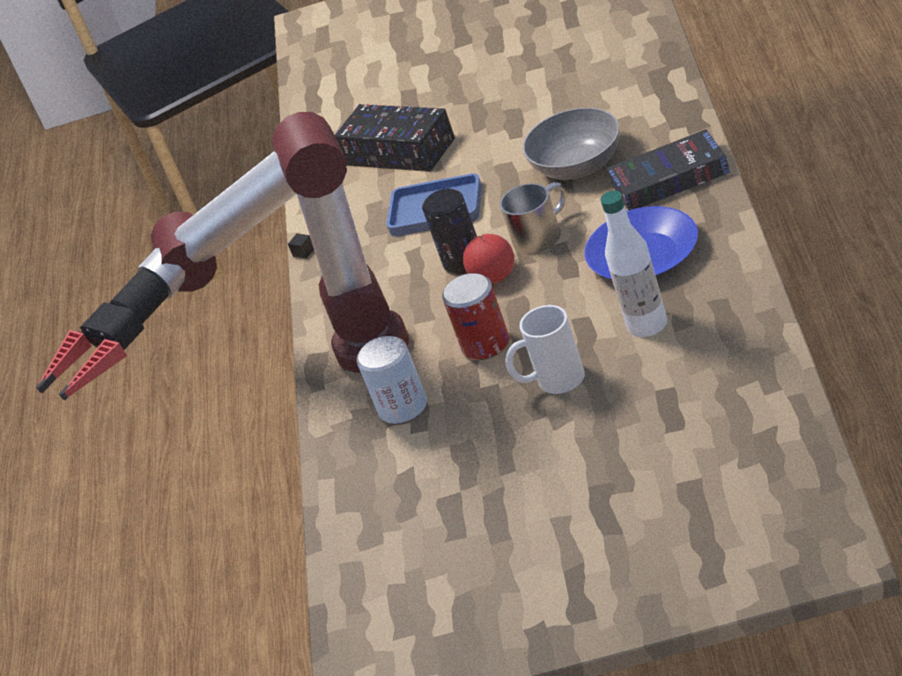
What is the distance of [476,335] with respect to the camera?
285.1 cm

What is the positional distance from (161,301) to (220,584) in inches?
38.06

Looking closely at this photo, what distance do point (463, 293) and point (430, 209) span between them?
0.21 metres

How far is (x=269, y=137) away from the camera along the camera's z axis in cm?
495.8

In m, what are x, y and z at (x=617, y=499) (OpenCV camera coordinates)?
(0.218, 0.212, 2.591)

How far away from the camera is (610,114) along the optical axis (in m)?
3.17

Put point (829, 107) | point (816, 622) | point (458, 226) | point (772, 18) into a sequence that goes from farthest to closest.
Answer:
point (772, 18) → point (829, 107) → point (816, 622) → point (458, 226)

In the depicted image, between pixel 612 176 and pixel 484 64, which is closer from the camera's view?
pixel 612 176

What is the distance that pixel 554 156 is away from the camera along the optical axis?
10.552ft

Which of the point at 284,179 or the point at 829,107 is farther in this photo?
the point at 829,107

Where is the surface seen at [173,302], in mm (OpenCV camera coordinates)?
(-638, -82, 4528)

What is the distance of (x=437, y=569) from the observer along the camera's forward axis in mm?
2585

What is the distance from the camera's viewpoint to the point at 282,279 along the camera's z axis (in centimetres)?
447.6

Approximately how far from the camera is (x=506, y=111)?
3.37 meters

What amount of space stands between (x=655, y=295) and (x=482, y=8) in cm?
105.6

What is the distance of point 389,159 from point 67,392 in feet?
2.48

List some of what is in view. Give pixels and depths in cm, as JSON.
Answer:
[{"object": "mug", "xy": [548, 350], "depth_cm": 273.2}]

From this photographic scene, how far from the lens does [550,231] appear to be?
303.4 centimetres
